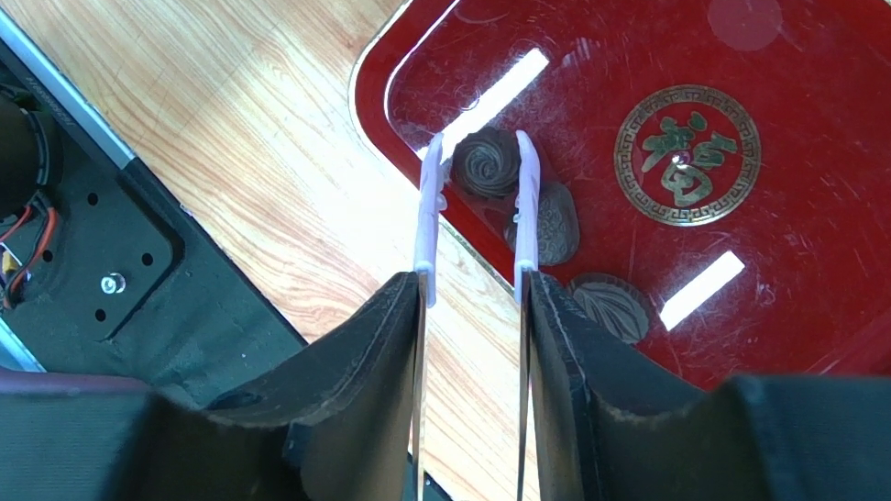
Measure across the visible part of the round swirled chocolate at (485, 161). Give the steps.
True size: about 2.9 cm
Opposite edges: (481, 196), (490, 126)
Size in pixels = sqrt((490 - 481)^2 + (196 - 126)^2) = 71 px
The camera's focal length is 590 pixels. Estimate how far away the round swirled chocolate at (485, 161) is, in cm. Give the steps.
Depth = focal length * true size / size in pixels = 590 * 2.9 / 71 = 24.1 cm
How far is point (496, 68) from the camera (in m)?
0.24
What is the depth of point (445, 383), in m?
0.27
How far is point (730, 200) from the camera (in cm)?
23.1
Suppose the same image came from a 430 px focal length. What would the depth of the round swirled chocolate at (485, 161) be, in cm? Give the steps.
Depth = focal length * true size / size in pixels = 430 * 2.9 / 71 = 17.6 cm
